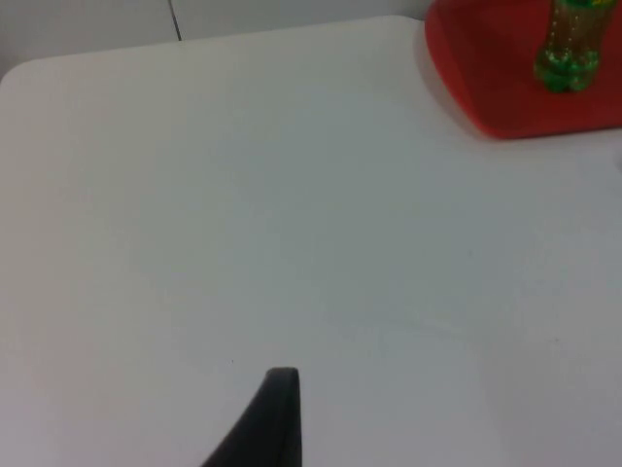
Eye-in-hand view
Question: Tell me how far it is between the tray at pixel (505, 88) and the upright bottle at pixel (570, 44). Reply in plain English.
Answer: Straight-line distance, the tray at pixel (505, 88) to the upright bottle at pixel (570, 44): 7.6 cm.

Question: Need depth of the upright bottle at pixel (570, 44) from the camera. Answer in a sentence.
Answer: Along the camera's viewing axis, the upright bottle at pixel (570, 44) is 57.6 cm out.

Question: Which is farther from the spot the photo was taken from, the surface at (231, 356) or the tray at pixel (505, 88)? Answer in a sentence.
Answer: Looking at the surface at (231, 356) and the tray at pixel (505, 88), the one further back is the tray at pixel (505, 88).

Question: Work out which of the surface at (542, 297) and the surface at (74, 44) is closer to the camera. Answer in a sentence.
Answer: Looking at the surface at (542, 297) and the surface at (74, 44), what sits nearer the lens is the surface at (542, 297).

